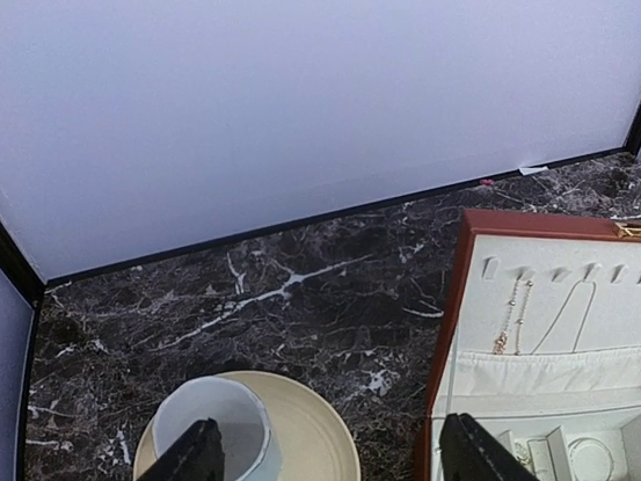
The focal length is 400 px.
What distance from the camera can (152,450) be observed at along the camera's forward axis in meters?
0.31

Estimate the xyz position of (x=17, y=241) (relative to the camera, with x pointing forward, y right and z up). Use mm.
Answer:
(450, -428, -5)

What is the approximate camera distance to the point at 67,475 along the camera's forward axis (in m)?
0.30

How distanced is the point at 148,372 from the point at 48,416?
0.453 feet

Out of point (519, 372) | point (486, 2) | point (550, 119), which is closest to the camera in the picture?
point (519, 372)

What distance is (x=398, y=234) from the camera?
1.711 feet

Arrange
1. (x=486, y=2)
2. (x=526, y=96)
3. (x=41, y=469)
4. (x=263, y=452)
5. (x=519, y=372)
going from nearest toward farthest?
(x=263, y=452) < (x=519, y=372) < (x=41, y=469) < (x=486, y=2) < (x=526, y=96)

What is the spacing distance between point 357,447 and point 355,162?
35.9 cm

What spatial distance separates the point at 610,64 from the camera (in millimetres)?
535

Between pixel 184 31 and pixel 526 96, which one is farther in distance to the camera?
pixel 526 96

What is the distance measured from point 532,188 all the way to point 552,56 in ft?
0.71

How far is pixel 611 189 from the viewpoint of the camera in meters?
0.57

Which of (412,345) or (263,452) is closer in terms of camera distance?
(263,452)

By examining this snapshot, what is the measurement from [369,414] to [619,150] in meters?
0.79

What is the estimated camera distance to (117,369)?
0.39m

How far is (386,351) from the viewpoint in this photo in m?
0.40

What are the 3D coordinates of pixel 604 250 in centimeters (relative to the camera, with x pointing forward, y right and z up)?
(21.5, 18.6, -0.8)

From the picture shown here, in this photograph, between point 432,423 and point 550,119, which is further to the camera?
point 550,119

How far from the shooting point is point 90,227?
0.48 meters

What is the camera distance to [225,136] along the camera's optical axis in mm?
452

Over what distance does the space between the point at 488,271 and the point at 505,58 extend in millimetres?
401

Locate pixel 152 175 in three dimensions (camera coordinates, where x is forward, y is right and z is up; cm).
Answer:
(45.7, -20.7, 7.9)

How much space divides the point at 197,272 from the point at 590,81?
0.71m
